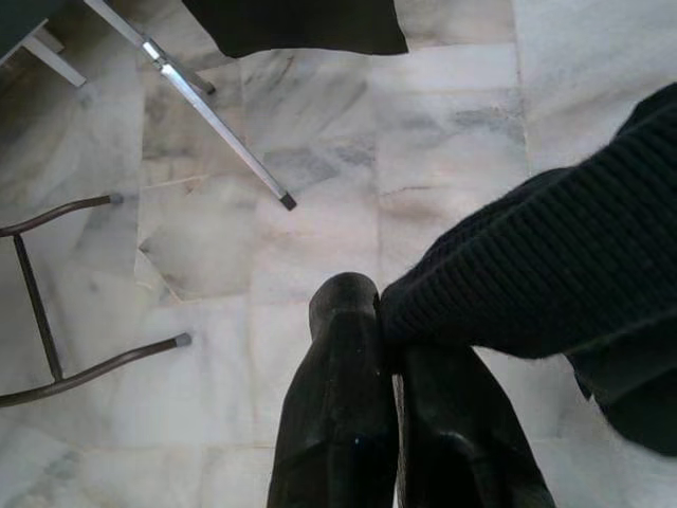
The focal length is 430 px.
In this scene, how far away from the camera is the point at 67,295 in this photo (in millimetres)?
1033

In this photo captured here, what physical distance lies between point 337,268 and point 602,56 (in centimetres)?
63.5

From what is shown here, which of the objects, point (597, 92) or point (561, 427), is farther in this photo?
point (597, 92)

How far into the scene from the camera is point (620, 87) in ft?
2.53

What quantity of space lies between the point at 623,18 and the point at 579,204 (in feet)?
3.32

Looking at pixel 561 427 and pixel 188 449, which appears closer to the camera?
pixel 561 427

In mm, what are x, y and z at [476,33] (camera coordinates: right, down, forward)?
(282, -465, 904)

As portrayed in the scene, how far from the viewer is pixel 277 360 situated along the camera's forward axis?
808 mm

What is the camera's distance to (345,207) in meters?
0.87

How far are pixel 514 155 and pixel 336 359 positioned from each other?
2.676 feet

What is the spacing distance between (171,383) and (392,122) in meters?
0.70

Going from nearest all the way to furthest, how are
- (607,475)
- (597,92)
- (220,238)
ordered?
(607,475) < (597,92) < (220,238)

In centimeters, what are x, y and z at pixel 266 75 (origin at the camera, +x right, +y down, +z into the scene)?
(-19.3, -44.6, 107.3)

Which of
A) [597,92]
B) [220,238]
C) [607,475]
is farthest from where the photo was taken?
[220,238]

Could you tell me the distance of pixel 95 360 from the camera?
36.81 inches

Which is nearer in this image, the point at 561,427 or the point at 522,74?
the point at 561,427

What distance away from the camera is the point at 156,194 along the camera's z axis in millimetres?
1053

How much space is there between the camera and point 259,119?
1028 millimetres

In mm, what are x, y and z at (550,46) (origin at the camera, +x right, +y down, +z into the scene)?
(407, -408, 840)

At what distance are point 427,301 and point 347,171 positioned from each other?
84.6 cm

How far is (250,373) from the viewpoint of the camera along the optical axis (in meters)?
0.82

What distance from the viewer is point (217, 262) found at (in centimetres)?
92.0

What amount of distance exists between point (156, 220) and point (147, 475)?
548 millimetres
